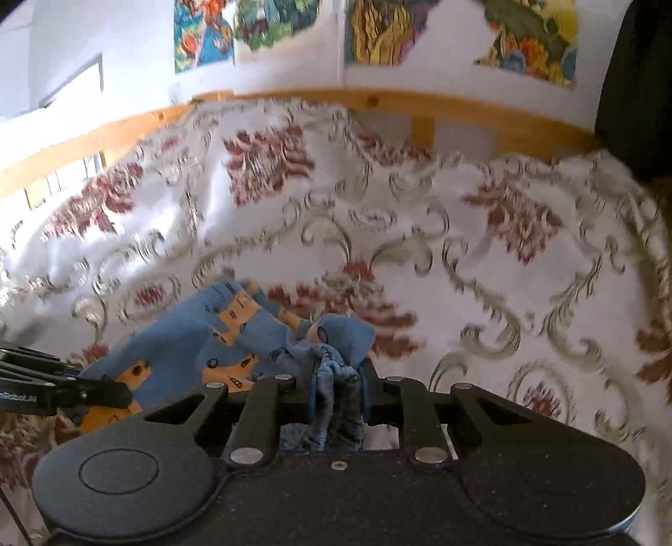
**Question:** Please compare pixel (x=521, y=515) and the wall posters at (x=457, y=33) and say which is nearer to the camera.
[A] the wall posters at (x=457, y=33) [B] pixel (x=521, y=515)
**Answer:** B

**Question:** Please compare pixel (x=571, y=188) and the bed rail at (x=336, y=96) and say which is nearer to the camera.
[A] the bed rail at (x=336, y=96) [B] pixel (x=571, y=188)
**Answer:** B

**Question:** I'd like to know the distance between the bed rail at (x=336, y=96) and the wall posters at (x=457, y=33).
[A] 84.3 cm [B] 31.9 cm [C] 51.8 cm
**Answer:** B

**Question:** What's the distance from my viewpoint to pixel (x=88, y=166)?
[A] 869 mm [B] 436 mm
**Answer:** B

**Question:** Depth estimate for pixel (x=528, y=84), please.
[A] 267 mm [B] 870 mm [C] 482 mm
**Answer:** C

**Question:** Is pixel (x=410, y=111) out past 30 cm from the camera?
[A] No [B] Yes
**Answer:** B

